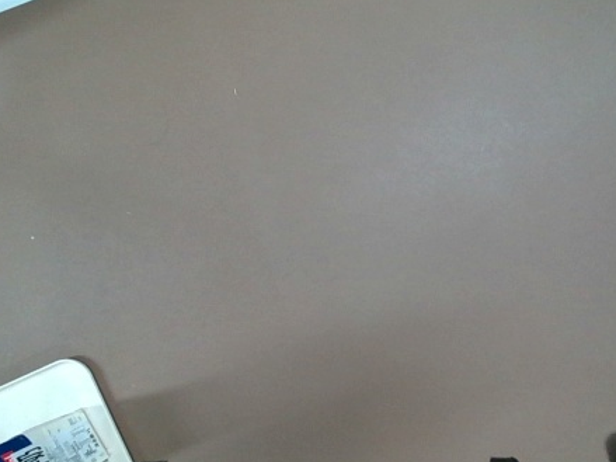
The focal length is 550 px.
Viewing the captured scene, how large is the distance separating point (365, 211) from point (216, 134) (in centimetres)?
20.8

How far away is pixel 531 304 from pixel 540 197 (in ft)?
0.42

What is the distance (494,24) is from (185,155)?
0.40m

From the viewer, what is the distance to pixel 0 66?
29.38 inches

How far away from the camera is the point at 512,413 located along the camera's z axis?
2.077 feet

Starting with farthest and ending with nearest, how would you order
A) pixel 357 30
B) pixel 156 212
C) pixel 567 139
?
pixel 156 212, pixel 357 30, pixel 567 139

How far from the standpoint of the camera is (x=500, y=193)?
24.96 inches

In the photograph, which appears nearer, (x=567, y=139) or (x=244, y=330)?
(x=567, y=139)

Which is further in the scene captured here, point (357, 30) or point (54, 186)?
point (54, 186)

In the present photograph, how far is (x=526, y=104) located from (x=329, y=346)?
37.7 centimetres

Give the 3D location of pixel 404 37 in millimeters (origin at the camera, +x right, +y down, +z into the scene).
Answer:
(116, -230, 653)

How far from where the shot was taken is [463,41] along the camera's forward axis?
640mm

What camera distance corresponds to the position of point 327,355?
67.4 cm

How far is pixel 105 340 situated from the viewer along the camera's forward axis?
0.73m

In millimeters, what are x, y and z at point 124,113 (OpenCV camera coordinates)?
(-227, -146, 717)

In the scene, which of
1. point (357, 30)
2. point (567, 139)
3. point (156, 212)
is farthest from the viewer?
point (156, 212)

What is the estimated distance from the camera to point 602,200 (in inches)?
24.09

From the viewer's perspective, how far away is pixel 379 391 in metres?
0.66

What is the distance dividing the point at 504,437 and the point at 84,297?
0.56 meters

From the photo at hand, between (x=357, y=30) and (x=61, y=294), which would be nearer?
(x=357, y=30)

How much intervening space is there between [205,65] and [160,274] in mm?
266

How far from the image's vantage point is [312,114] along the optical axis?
67.4 centimetres

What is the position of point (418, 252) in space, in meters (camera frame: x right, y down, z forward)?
(0.135, 0.026, 0.652)
